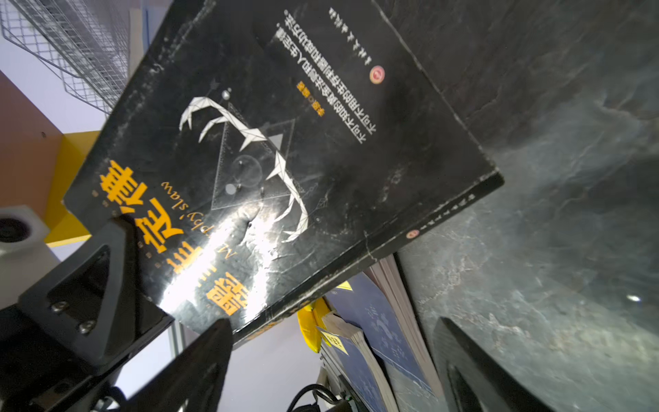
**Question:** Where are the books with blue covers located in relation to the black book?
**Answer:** The books with blue covers are below the black book in the photo, near its spine.

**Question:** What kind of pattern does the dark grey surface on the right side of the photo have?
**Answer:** The dark grey surface has an irregular, mottled pattern resembling stone, with lighter veins.

**Question:** How far is the spot at pixel x=458, y=185 from where the picture was taken, in centimeters? Round it. Don't use digits.
**Answer:** Nine centimetres

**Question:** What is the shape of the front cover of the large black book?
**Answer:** The front cover of the black book is rectangular.

